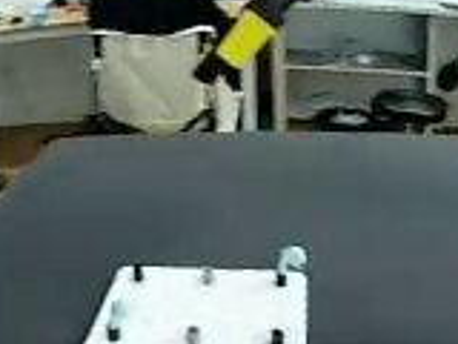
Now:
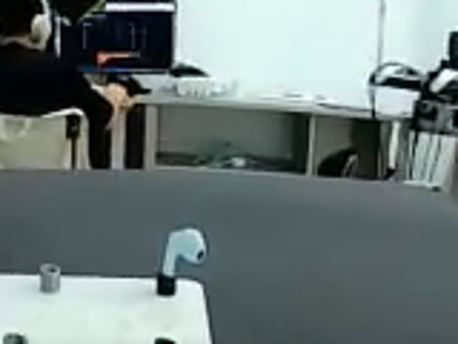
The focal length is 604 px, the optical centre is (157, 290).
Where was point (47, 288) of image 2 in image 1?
[207, 281]
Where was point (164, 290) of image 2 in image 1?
[280, 283]
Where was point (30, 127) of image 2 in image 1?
[163, 45]
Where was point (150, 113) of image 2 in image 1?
hidden
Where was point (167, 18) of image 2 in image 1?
out of view
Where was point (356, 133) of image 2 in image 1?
out of view
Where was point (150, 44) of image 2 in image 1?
out of view
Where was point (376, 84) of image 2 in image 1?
out of view
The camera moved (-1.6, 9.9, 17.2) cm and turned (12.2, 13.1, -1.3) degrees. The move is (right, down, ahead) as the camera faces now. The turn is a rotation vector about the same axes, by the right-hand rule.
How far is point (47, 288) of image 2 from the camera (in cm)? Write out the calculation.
Match in image 1: (207, 281)
Lens distortion: small
With the camera's turn undone = (207, 281) rotated by (-12.2, -13.1, 1.3) degrees = (66, 412)
Disparity in y = 412 − 288 = 124 px
Pixels from centre = 412 − 290 = 122 px
Depth = (focal length × move down − pixels from centre × move ahead) / disparity = (604 × 9.9 − 122 × 17.2) / 124 = (5979.6 − 2098.4) / 124 = 3881.2 / 124 = 31.3 cm
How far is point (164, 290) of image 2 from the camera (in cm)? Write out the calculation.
Match in image 1: (280, 283)
Lens distortion: small
With the camera's turn undone = (280, 283) rotated by (-12.2, -13.1, 1.3) degrees = (139, 414)
Disparity in y = 414 − 290 = 124 px
Pixels from centre = 414 − 290 = 124 px
Depth = (focal length × move down − pixels from centre × move ahead) / disparity = (604 × 9.9 − 124 × 17.2) / 124 = (5979.6 − 2132.8) / 124 = 3846.8 / 124 = 31.0 cm
